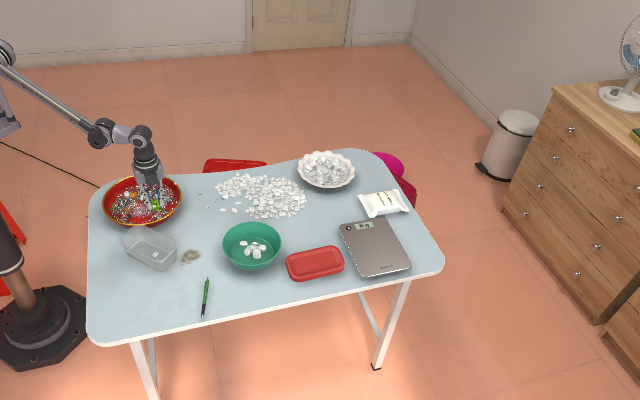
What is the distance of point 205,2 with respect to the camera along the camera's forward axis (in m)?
3.487

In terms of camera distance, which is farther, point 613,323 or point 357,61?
point 357,61

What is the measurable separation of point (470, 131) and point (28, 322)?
2773mm

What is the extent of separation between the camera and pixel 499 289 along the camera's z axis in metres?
2.325

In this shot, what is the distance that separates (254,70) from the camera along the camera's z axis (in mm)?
3658

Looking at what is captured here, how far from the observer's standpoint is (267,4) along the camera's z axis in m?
3.649

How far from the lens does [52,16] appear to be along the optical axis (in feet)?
10.626

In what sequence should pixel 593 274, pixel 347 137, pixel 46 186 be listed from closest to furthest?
pixel 593 274, pixel 46 186, pixel 347 137

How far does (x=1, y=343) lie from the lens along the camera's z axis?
1.856 metres

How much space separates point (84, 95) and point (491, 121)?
108.86 inches

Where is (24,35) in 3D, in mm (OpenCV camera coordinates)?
(-2009, -1118, 3264)

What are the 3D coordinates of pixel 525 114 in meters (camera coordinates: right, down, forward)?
(1.192, -0.496, 2.786)

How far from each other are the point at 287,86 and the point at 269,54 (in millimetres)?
506

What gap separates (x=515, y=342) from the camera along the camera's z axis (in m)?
2.117

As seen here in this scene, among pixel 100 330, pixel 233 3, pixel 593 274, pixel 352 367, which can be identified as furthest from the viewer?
pixel 233 3

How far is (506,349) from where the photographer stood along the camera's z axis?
2.087 metres

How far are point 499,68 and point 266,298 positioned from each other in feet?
8.340

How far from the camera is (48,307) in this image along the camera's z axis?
188.7cm

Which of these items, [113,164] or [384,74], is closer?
[113,164]

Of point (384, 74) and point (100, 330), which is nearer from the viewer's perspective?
point (100, 330)

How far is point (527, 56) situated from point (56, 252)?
2.817 m

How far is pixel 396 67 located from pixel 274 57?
38.93 inches

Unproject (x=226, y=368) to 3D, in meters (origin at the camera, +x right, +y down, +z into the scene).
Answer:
(-0.372, 0.671, 1.912)
